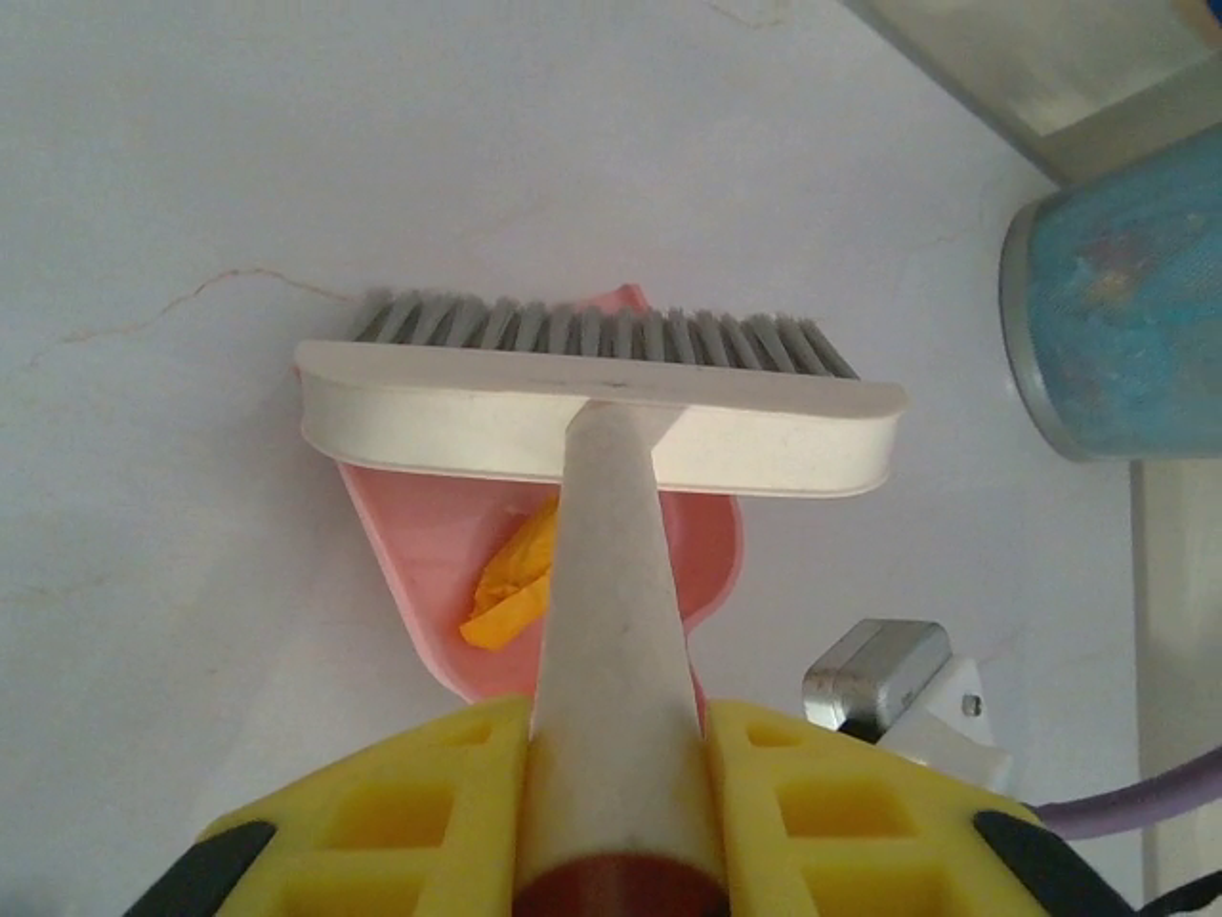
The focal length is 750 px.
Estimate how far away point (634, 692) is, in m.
0.089
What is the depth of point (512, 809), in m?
0.072
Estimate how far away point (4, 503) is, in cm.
20.6
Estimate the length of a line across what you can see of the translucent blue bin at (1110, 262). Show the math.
Physical span ≈ 19.9 cm
Opposite edges: (1111, 174), (1111, 457)
Span in pixels = 457 - 174 = 283 px
